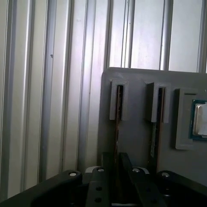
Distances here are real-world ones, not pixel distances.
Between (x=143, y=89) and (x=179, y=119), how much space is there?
43 mm

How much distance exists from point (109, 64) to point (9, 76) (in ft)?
0.334

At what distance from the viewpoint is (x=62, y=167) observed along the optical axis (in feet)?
0.570

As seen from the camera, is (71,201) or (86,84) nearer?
(71,201)

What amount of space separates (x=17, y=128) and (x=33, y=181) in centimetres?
5.8

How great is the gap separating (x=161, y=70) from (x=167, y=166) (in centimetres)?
9.5

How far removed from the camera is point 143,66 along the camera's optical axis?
17.1 cm

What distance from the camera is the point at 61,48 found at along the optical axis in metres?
0.171

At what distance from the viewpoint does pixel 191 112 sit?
15.7 cm

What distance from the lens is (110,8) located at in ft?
0.561

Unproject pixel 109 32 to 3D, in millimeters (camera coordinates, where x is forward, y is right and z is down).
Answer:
(171, 6, -71)

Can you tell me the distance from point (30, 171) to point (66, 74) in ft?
0.350

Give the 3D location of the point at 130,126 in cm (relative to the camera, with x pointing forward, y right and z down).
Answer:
(16.7, 2.6, 2.2)

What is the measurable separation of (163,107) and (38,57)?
0.423 feet

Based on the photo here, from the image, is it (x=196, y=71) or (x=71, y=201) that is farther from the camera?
(x=196, y=71)

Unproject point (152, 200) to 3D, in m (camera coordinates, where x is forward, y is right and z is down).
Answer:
(0.076, 0.022, 0.044)

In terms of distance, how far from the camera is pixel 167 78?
16.5cm

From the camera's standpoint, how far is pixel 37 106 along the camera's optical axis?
6.77 inches

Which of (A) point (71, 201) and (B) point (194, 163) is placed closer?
(A) point (71, 201)

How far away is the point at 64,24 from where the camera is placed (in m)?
0.171

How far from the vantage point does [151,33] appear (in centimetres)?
17.1
